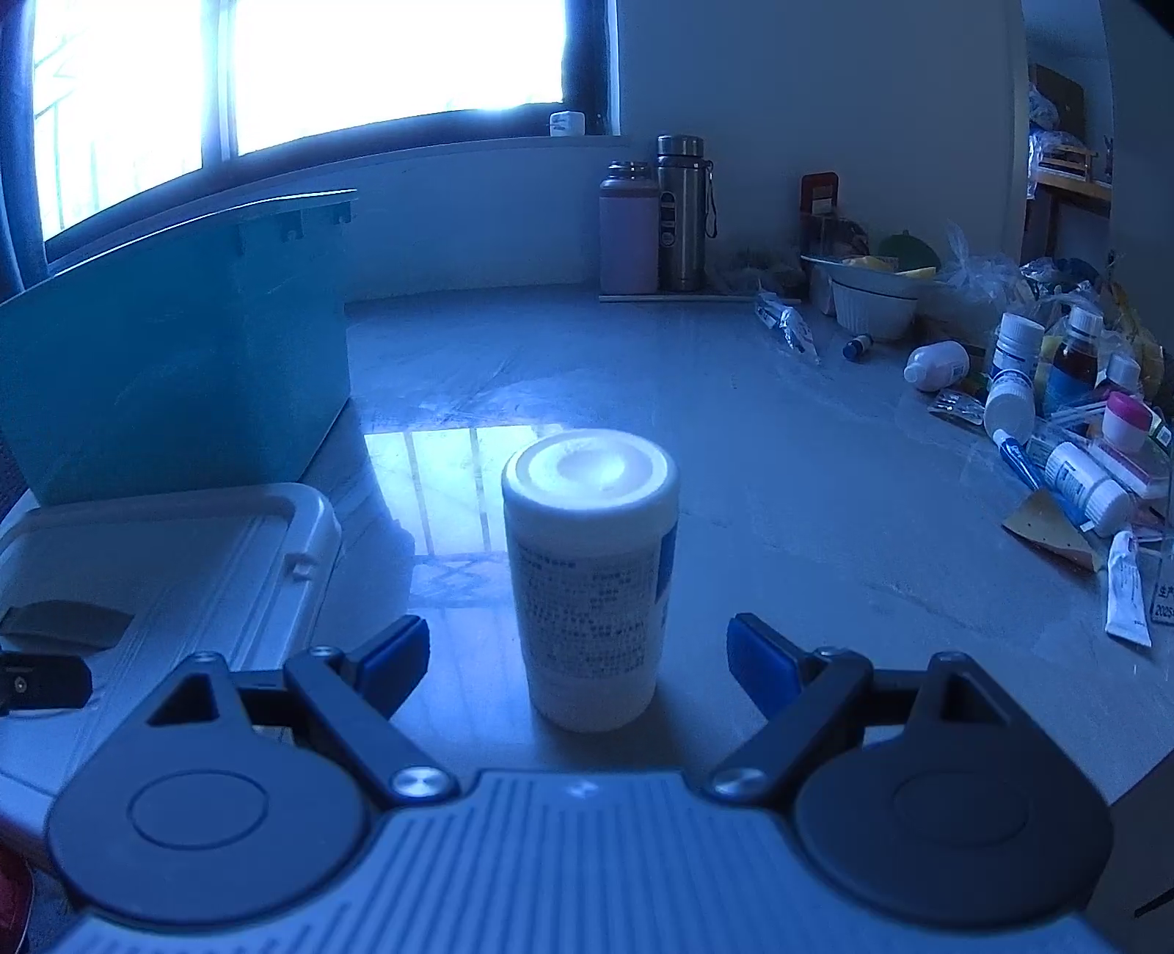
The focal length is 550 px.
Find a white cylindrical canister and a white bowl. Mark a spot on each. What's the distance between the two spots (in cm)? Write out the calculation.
White cylindrical canister: pixel (591, 579), depth ≈ 13.5 cm
White bowl: pixel (872, 296), depth ≈ 53.7 cm
Gap across the image ≈ 40.9 cm
Depth gap = 53.7 − 13.5 = 40.2 cm
Straight-line distance = √(gap across the image² + depth gap²) = √(40.9² + 40.2²) = 57.3 cm
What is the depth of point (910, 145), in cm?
67.9
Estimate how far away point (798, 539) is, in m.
0.266
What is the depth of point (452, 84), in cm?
74.7
